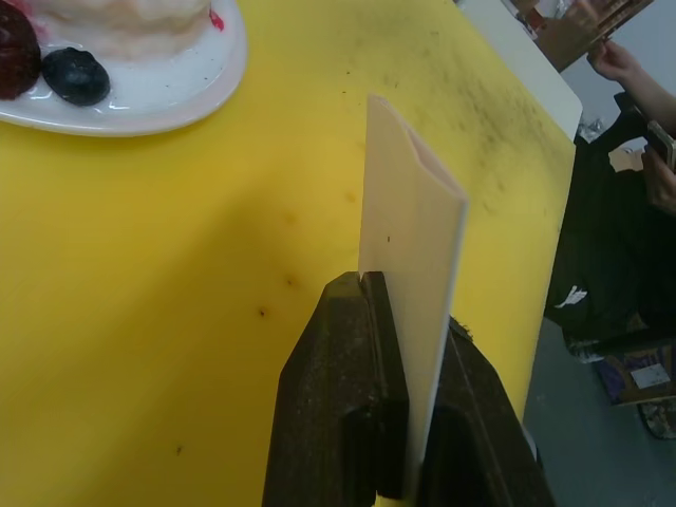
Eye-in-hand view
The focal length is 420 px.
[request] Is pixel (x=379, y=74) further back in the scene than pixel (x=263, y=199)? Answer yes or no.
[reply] Yes
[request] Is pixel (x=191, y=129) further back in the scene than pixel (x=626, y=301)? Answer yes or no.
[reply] No
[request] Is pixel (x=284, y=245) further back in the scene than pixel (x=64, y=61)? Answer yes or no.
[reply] Yes
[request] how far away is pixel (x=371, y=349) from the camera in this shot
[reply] About 66 millimeters
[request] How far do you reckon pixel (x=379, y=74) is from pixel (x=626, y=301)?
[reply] About 891 millimeters
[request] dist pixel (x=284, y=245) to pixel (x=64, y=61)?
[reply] About 76 millimeters
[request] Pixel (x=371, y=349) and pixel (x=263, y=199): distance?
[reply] About 90 millimeters
